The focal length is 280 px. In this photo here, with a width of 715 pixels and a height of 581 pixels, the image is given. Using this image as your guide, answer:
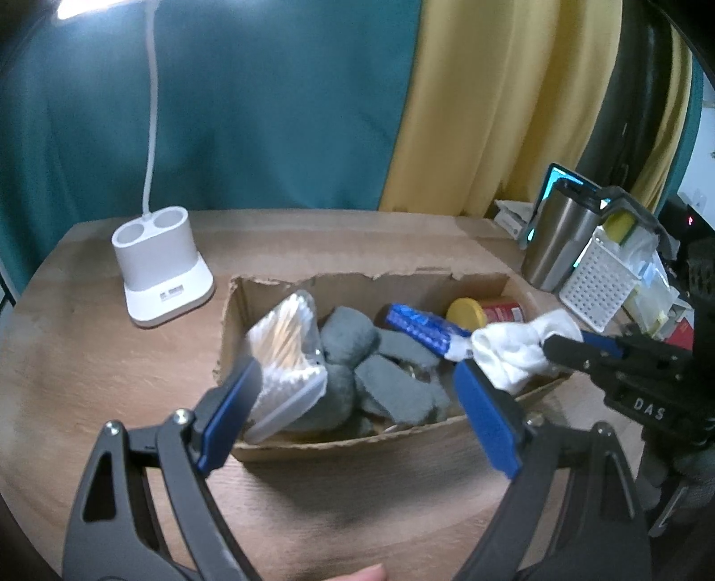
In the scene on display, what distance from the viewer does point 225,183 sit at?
36.1 centimetres

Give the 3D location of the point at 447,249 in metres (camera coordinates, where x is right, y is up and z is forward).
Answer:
(0.142, 0.061, 0.397)

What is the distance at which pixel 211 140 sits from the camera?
304mm

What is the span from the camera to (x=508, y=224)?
1.544ft

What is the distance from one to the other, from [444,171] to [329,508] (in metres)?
0.465

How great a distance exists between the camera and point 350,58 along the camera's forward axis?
10.20 inches

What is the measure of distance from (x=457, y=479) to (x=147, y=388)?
259mm

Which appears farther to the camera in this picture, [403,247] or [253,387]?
[403,247]

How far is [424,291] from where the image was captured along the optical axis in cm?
23.1

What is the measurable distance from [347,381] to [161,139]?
0.404m

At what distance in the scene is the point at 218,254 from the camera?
313 mm

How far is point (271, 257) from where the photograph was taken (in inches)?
12.83

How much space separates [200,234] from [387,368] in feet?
1.041

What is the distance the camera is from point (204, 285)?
0.253 meters

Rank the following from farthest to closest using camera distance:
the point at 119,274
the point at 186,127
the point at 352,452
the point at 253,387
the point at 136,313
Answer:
1. the point at 186,127
2. the point at 119,274
3. the point at 136,313
4. the point at 352,452
5. the point at 253,387

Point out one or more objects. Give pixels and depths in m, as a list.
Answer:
- blue packet (422, 329): 0.190 m
- grey gloves (349, 358): 0.179 m

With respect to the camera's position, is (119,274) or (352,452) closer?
(352,452)

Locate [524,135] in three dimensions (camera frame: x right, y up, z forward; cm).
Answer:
(35.1, 32.0, 41.8)
